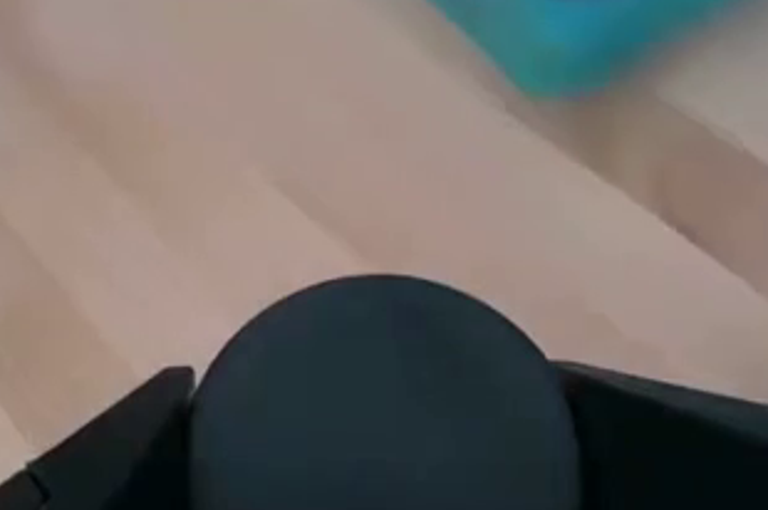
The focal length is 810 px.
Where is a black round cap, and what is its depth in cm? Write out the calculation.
Position in the image: (387, 441)
Edge pixels: (192, 482), (578, 482)
Apparent size = 578 - 192 = 386 px
True size ≈ 4.2 cm
Depth = focal length × true size / apparent size = 810 × 4.2 / 386 = 8.8 cm
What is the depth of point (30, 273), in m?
0.342
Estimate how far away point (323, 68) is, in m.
0.368
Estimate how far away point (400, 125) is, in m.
0.348
